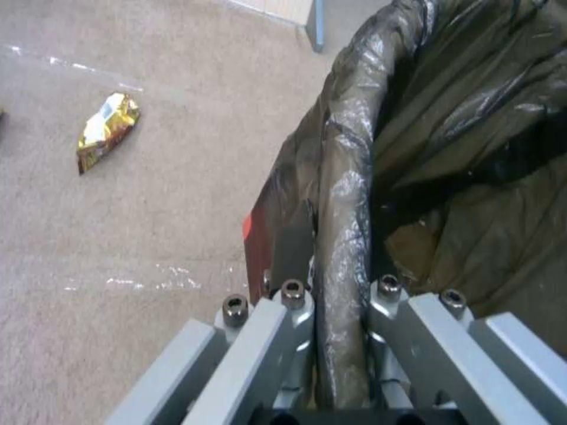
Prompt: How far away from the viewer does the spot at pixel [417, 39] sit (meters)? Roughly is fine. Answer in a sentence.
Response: The spot at pixel [417, 39] appears at a camera distance of 0.15 m.

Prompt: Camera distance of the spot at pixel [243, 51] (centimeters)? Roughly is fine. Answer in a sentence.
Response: Relative to the camera, the spot at pixel [243, 51] sits at a depth of 95 cm.

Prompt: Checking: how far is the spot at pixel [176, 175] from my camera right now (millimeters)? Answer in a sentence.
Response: The z-distance from the camera to the spot at pixel [176, 175] is 622 mm.

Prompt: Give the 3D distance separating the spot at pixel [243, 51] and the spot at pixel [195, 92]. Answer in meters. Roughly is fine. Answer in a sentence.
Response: From the spot at pixel [243, 51] to the spot at pixel [195, 92] it is 0.26 m.

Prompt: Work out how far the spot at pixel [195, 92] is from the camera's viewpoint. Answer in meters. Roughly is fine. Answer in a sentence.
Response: In camera coordinates, the spot at pixel [195, 92] has a depth of 0.77 m.

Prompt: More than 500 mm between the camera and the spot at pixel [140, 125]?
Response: Yep

